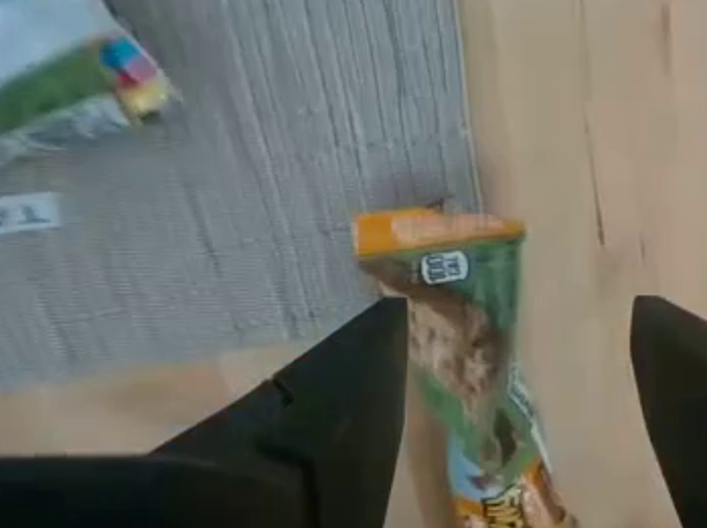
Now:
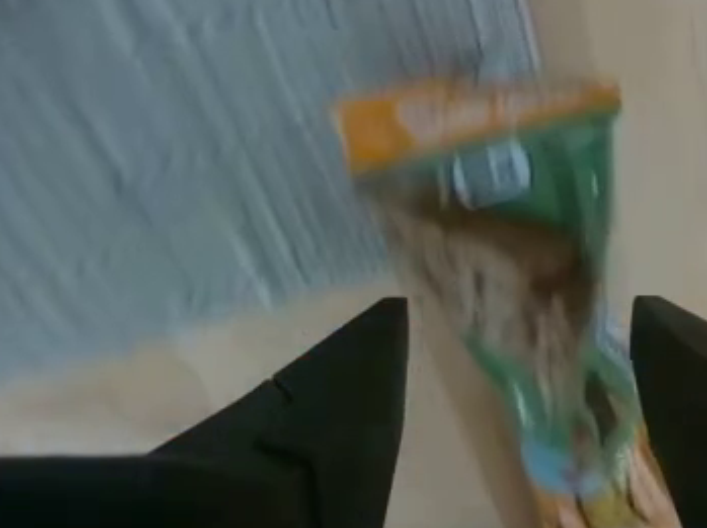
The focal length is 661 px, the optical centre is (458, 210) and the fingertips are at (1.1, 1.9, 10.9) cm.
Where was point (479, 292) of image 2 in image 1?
[430, 342]
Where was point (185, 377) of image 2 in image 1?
[217, 387]
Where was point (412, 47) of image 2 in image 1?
[405, 190]
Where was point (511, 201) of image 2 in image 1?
[454, 285]
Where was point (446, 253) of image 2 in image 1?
[411, 314]
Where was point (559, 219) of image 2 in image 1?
[484, 301]
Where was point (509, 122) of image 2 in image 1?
[458, 235]
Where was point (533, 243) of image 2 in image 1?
[468, 313]
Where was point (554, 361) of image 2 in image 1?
[475, 395]
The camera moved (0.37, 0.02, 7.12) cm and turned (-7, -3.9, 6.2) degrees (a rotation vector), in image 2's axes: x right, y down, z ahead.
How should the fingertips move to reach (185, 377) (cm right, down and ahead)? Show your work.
In image 1: (217, 387)
Lens distortion: small
With the camera's turn undone = (217, 387) rotated by (7, 3.9, -6.2) degrees = (287, 321)
Shift in x = 287 - 185 = 102 px
Pixels from centre = 287 - 458 = -171 px
Depth = (focal length * move right - pixels from centre * move ahead) / shift = (661 * 0.37 - (-171) * 7.12) / 102 = (244.57 - (-1217.52)) / 102 = 1462.09 / 102 = 14.3 cm
Right of the camera = (x - centre x) * depth / focal length = (185 - 458) * 14.3 / 661 = -5.9 cm
Down from the camera = (y - centre y) * depth / focal length = (377 - 210) * 14.3 / 661 = 3.6 cm
Offset = (right, down, depth) - fingertips = (-5.9, 3.6, 14.3) - (1.1, 1.9, 10.9) = (-7.0, 1.7, 3.4) cm
Is that point where the fingertips would close? no
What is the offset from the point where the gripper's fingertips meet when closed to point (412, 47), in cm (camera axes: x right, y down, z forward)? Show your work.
In image 1: (405, 190)
Lens distortion: small
With the camera's turn undone = (405, 190) rotated by (7, 3.9, -6.2) degrees = (443, 112)
Shift in y = 112 - 47 = 65 px
Pixels from centre = 112 - 210 = -98 px
Depth = (focal length * move down - pixels from centre * move ahead) / shift = (661 * 0.02 - (-98) * 7.12) / 65 = (13.22 - (-697.76)) / 65 = 710.98 / 65 = 10.9 cm
Right of the camera = (x - centre x) * depth / focal length = (412 - 458) * 10.9 / 661 = -0.8 cm
Down from the camera = (y - centre y) * depth / focal length = (47 - 210) * 10.9 / 661 = -2.7 cm
Offset = (right, down, depth) - fingertips = (-0.8, -2.7, 10.9) - (1.1, 1.9, 10.9) = (-1.9, -4.6, 0.0) cm
Is that point where the fingertips would close? no
